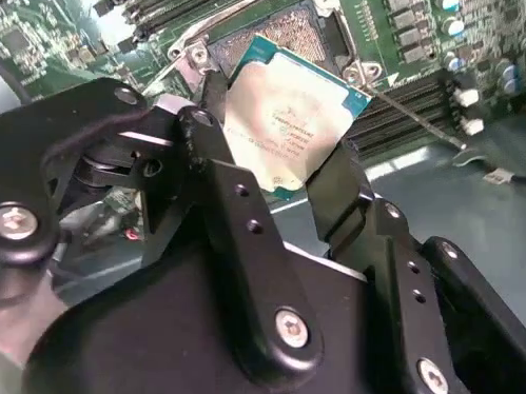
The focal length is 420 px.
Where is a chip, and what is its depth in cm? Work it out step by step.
Location: (286, 123)
Edges: (228, 90), (331, 151)
Apparent span = √((331 - 228)² + (151 - 90)²) = 120 px
Physical span ≈ 4.3 cm
Depth = focal length × physical span / apparent span = 420 × 4.3 / 120 = 15.1 cm
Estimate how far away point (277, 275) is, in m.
0.07
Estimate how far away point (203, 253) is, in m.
0.08
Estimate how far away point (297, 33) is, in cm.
21.9
